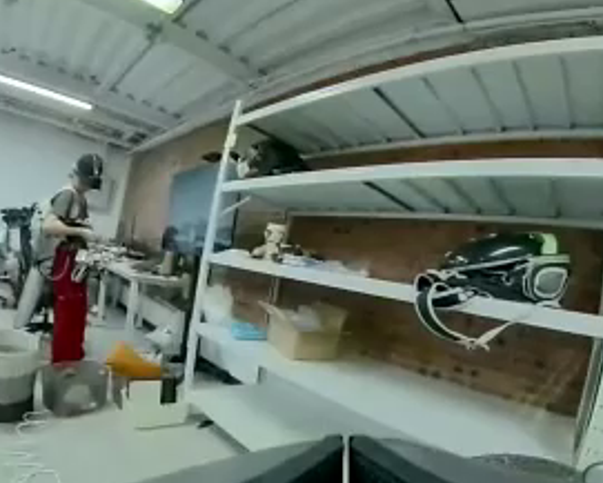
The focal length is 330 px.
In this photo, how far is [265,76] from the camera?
312.9cm

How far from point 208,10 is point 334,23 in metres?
1.021

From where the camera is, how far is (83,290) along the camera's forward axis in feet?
6.544

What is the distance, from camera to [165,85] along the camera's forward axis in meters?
3.910

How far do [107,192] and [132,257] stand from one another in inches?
93.05

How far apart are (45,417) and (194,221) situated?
1711mm

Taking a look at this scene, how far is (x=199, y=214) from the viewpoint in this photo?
2.638 m

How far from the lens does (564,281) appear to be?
2.734ft

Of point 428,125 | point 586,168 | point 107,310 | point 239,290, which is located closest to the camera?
point 586,168

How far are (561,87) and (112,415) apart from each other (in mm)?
2745

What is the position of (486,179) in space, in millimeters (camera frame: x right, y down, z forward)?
(630, -226, 1050)

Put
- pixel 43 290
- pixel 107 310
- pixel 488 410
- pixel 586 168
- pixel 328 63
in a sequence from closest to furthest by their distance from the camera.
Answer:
1. pixel 586 168
2. pixel 488 410
3. pixel 43 290
4. pixel 328 63
5. pixel 107 310

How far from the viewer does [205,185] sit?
2649 mm

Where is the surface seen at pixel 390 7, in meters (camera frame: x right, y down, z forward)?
(0.586, -1.660, 2.078)

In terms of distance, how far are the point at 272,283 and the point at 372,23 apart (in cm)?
209.5

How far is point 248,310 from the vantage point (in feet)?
8.747

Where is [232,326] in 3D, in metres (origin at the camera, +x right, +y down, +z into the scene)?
(-0.377, 0.452, 1.766)

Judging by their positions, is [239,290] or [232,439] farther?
[239,290]

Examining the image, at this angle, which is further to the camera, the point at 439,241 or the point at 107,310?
the point at 107,310

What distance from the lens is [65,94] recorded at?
3483 millimetres

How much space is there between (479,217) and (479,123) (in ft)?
1.526

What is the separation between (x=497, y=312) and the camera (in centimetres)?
82.0
